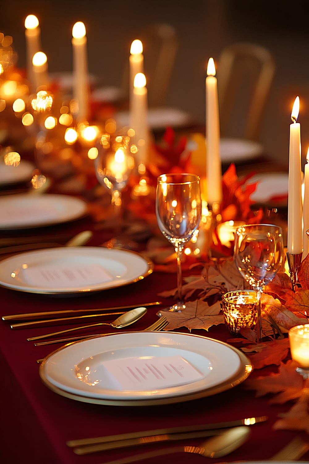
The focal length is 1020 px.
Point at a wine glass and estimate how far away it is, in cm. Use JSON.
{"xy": [178, 215], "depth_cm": 154.7}
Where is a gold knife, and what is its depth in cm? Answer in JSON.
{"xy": [166, 431], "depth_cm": 121.5}
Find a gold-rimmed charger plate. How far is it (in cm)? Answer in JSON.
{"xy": [143, 344], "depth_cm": 138.9}
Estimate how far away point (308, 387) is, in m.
1.28
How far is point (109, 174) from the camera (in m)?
1.97
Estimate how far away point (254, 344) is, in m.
1.39
